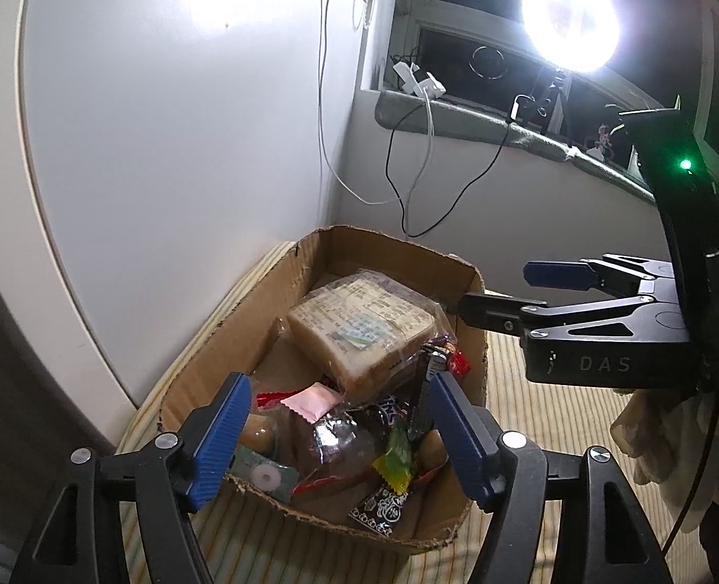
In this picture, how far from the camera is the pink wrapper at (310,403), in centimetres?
17.2 cm
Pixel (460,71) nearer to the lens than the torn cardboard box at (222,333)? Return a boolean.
false
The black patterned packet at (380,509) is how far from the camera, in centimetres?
15.5 cm
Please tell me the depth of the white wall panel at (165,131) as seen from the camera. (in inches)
6.4 in
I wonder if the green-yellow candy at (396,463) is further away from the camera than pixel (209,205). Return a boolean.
false
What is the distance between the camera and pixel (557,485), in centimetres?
5.9 cm
